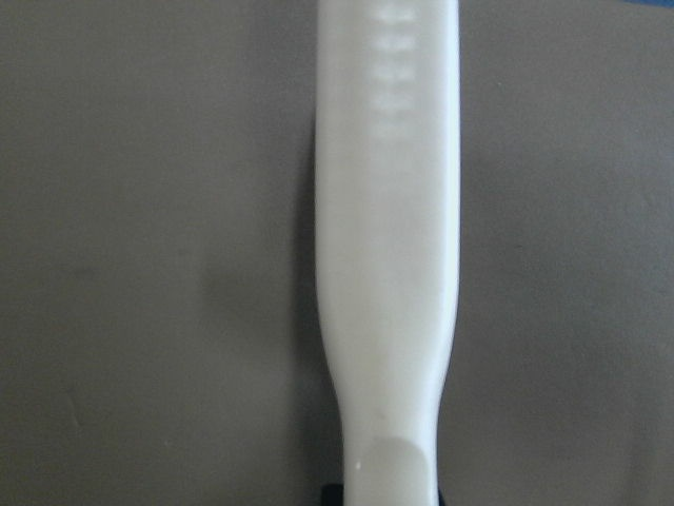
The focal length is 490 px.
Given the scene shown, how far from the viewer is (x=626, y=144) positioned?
232 mm

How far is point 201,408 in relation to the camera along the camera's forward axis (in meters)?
0.233

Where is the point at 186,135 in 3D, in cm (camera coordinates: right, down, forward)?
(-7.3, -5.6, 23.5)

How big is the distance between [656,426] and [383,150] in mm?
193

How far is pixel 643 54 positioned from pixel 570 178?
70mm

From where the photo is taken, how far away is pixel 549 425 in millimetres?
231

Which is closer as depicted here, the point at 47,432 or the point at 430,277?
the point at 430,277

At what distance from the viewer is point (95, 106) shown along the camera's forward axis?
23.6 cm

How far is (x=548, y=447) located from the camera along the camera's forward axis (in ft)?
0.756

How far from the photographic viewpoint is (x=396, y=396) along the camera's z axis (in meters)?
0.146

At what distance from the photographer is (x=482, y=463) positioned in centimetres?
23.1

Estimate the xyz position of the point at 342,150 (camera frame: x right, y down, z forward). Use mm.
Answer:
(1, -33, 160)

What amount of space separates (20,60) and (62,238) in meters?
0.090

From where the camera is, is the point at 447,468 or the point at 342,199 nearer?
the point at 342,199

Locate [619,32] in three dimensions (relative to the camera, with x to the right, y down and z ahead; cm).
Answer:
(13.5, -10.5, 23.2)

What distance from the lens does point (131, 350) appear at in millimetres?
234

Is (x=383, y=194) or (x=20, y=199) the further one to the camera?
(x=20, y=199)

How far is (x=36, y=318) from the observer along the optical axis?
0.234 metres

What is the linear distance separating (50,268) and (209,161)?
9.2cm

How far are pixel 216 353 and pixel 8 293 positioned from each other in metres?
0.105

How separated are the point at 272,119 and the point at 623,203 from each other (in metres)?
0.173
